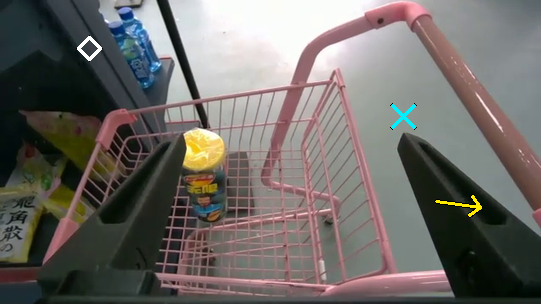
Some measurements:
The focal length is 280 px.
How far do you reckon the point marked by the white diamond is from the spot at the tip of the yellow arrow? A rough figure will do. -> The distance is about 62 cm.
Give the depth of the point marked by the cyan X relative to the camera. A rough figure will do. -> Maybe 148 cm.
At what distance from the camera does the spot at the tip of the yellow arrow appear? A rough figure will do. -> That's 8 cm.
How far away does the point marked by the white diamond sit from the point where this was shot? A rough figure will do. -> 51 cm, roughly.
